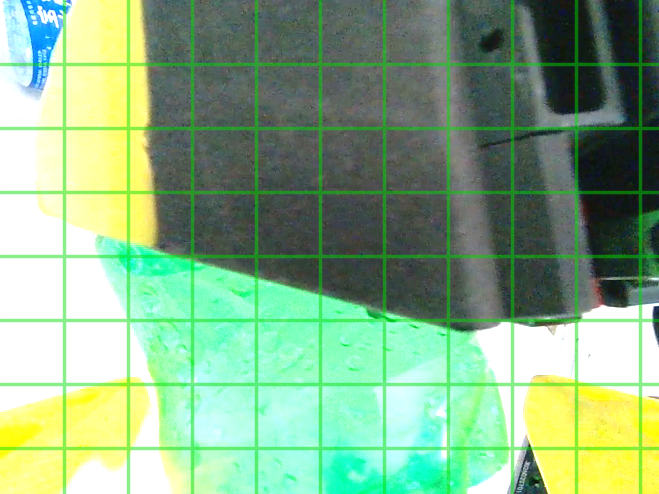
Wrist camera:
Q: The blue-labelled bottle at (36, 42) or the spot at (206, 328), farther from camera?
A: blue-labelled bottle at (36, 42)
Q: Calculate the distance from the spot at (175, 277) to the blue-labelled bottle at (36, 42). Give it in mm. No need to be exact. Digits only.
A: 267
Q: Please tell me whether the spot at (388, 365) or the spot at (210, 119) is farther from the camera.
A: spot at (388, 365)
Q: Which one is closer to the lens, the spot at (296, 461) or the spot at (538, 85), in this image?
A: spot at (538, 85)
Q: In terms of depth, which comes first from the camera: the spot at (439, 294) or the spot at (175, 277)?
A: spot at (439, 294)
